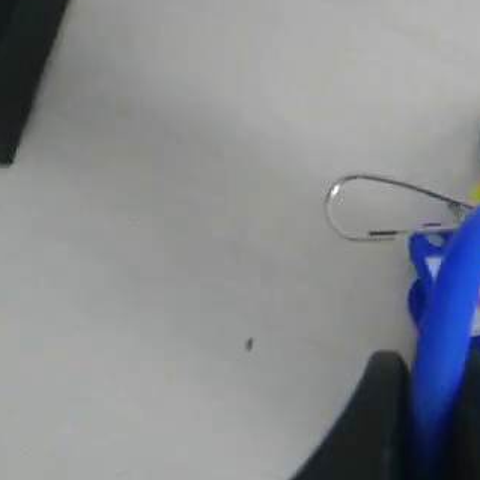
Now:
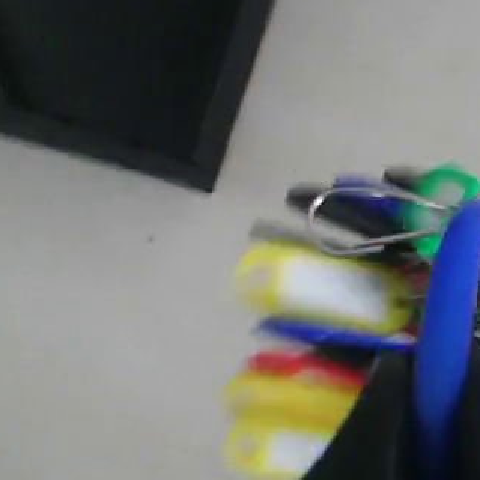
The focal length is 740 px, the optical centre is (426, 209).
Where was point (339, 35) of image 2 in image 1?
out of view
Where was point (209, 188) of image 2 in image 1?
[6, 158]
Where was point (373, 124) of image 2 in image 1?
[236, 74]
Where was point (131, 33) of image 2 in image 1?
out of view
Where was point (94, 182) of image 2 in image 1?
out of view
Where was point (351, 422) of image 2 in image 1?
on the gripper
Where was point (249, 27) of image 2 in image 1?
out of view
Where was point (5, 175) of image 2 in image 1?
out of view
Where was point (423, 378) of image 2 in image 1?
on the gripper
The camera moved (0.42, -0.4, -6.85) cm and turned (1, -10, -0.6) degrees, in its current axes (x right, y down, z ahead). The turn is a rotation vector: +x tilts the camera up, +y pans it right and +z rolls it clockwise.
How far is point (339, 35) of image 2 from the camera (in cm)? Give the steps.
In image 1: out of view, so can't triangulate
Depth ≈ 34.9 cm
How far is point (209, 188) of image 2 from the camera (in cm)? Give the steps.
In image 1: (6, 158)
Lens distortion: too large to triangulate
Depth ≈ 35.0 cm
